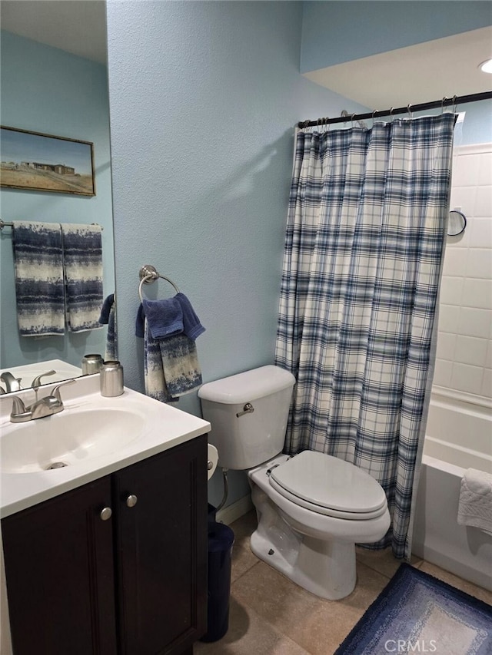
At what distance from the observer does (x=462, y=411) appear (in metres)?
2.56

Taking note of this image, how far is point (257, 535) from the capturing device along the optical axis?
2059 millimetres

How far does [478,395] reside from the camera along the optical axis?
2.55m

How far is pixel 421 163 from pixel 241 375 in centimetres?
116

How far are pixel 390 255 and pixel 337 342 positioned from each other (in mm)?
459

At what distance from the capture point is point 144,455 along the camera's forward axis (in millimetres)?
1139

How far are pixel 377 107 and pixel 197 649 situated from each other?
2799mm

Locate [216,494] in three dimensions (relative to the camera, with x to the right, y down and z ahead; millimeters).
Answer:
(-139, 783, 2076)

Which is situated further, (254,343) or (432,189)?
(254,343)

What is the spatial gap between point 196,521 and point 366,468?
38.7 inches

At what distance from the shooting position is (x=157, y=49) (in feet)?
4.96

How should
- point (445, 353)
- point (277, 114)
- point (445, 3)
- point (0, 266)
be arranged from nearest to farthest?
point (0, 266) → point (445, 3) → point (277, 114) → point (445, 353)

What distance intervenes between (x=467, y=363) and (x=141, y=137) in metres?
2.15

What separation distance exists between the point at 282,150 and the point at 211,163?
0.47 metres

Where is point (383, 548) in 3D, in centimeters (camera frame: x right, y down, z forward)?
(65, 104, 207)

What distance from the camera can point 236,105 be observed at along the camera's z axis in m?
1.82

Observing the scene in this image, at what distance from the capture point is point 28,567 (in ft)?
3.13

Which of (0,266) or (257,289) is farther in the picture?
(257,289)

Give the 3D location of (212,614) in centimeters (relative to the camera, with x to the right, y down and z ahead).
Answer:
(-12, 101, 155)

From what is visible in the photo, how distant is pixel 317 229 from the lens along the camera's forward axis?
2098 millimetres

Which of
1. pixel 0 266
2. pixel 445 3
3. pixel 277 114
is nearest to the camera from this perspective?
pixel 0 266

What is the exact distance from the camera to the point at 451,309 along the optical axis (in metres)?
2.63
